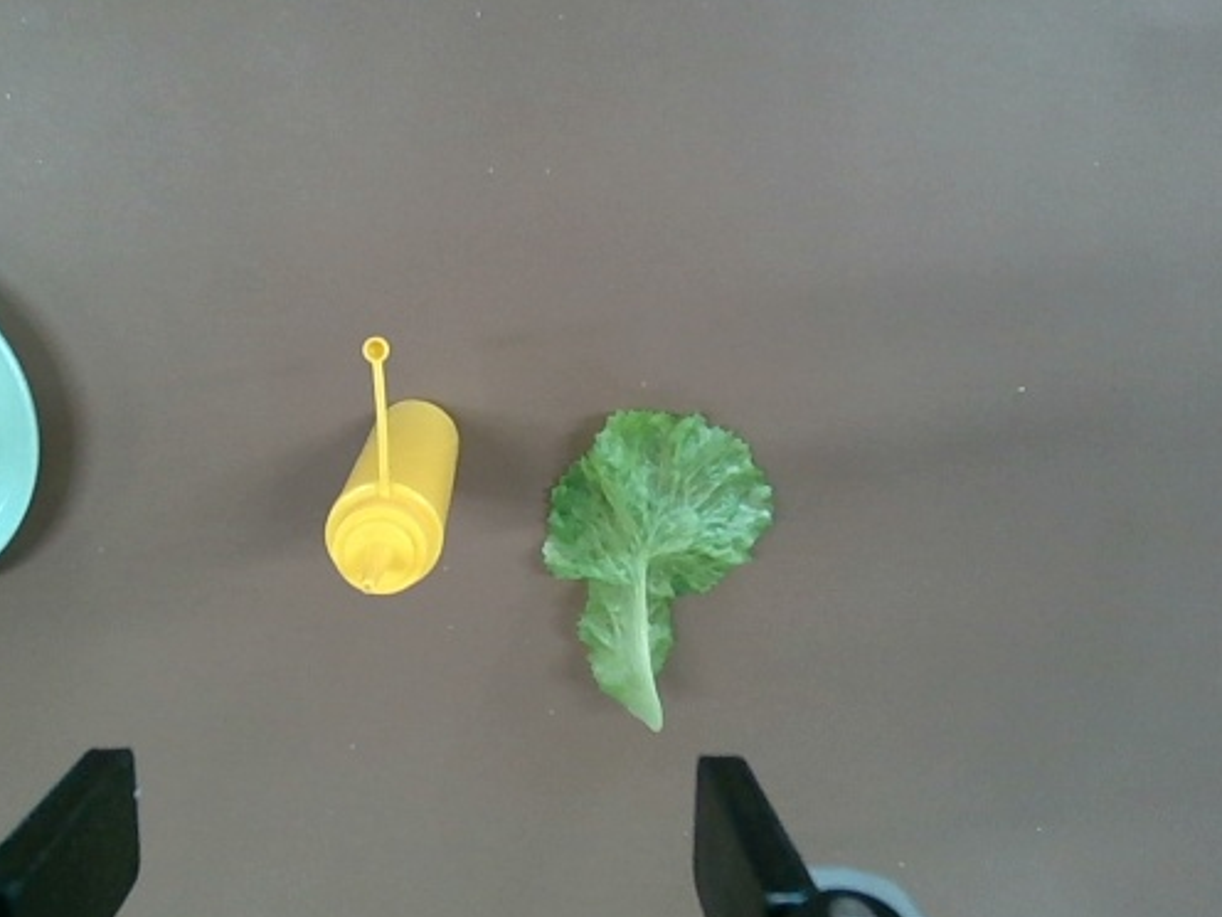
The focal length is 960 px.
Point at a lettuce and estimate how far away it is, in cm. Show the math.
Position in the image: (656, 511)
Edge pixels: (585, 647), (708, 419)
Size in pixels = √((708 - 585)² + (647 - 419)²) = 259 px
Real size ≈ 14.1 cm
Distance = focal length · real size / size in pixels = 960 · 14.1 / 259 = 52.3 cm
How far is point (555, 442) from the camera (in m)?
0.516
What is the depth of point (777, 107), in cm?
46.6
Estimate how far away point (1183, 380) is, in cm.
50.0
